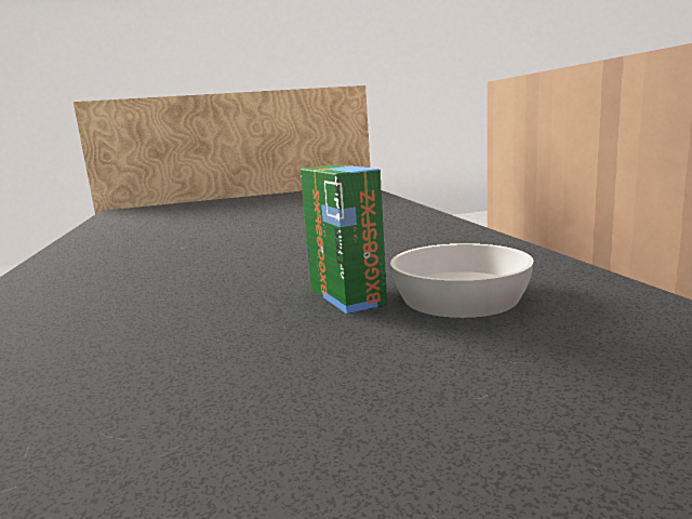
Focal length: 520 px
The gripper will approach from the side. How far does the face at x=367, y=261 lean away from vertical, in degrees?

0 deg

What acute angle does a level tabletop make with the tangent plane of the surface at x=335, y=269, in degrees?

90 deg

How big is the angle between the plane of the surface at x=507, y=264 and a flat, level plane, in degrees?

74 deg

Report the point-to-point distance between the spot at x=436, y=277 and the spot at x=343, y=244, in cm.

10 centimetres

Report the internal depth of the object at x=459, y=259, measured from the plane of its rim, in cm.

2 centimetres

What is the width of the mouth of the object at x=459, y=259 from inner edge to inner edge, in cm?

9 centimetres

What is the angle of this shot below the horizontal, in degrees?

15 deg

